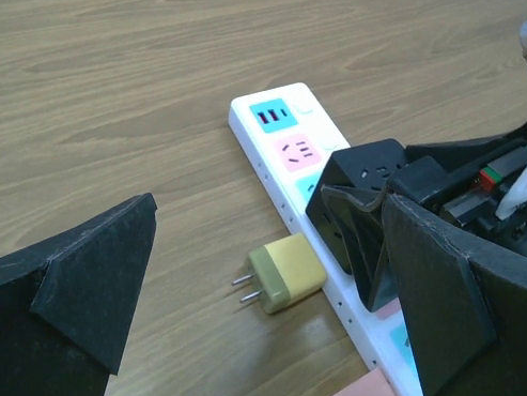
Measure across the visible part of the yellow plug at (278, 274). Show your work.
Real span: about 4.9 cm
Edge pixels: (252, 288), (315, 256)
Span in pixels = sqrt((315 - 252)^2 + (288 - 256)^2) = 71 px
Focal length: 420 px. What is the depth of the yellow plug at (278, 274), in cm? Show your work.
Depth = focal length * real span / span in pixels = 420 * 4.9 / 71 = 29.0 cm
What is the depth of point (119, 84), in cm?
38.8
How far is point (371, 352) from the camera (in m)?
0.269
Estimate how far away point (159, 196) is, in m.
0.327
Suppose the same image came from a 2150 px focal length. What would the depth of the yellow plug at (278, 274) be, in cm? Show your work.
Depth = focal length * real span / span in pixels = 2150 * 4.9 / 71 = 148.4 cm
